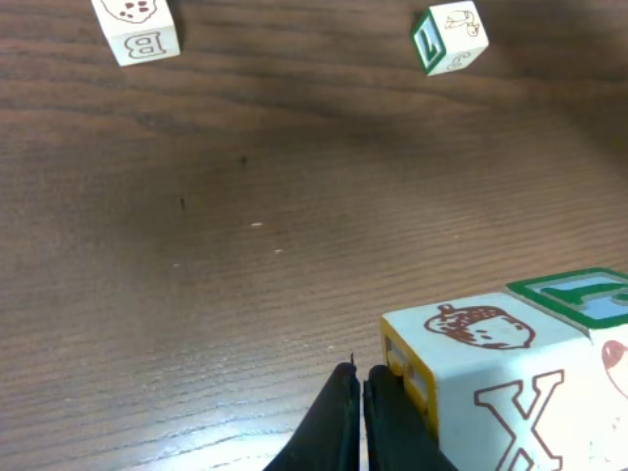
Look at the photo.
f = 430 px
how far is the hand from the whitish block at (448,34) at the finger tips Answer: 213 mm.
Is the face block at (495,361) left or right of the robot hand? Answer: Easy: right.
Does the robot need to move its hand up or down, as its camera sees things, to point at the face block at (495,361)? Answer: Move the hand up.
